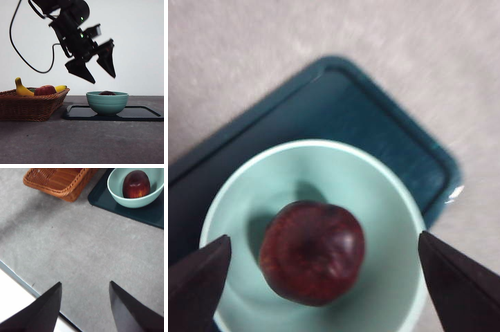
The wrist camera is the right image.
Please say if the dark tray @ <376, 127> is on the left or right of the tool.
right
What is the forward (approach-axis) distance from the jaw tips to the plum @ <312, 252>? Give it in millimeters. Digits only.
42
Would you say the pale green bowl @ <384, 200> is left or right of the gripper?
right
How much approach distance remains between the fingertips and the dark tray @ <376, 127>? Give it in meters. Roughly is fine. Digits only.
0.16
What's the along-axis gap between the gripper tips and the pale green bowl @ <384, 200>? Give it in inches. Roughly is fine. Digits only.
3
